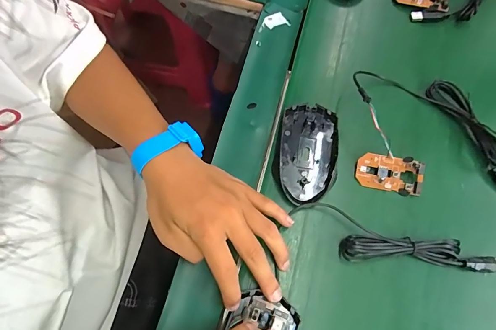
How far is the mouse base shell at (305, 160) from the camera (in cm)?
35.4
